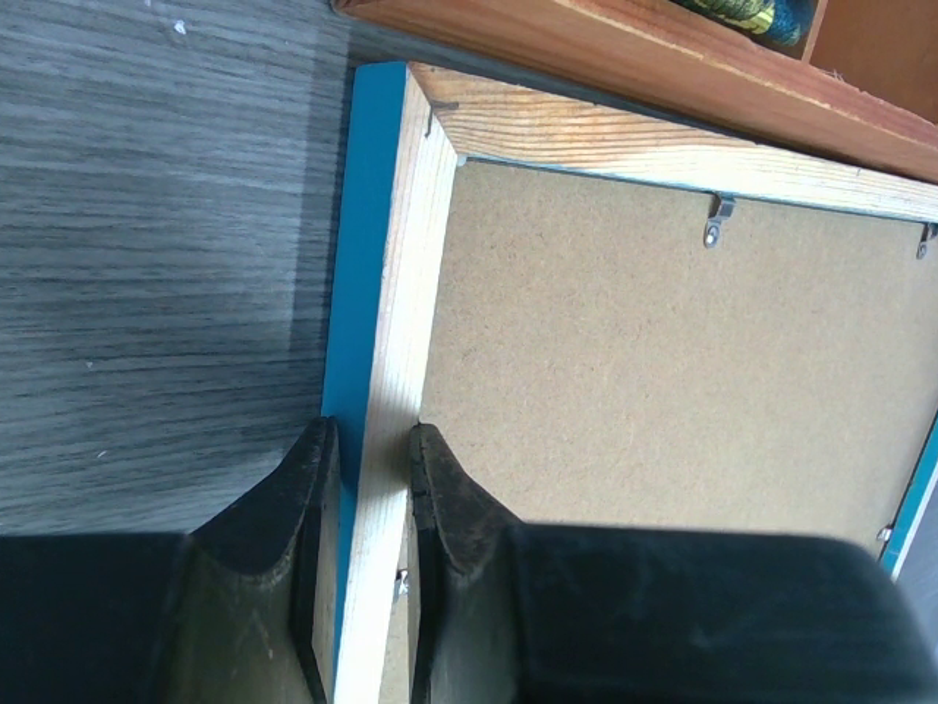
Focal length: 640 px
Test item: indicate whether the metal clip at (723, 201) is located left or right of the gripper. right
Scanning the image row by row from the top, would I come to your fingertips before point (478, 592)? yes
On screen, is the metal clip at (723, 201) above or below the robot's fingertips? above
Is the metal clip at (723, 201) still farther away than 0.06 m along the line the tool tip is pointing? yes
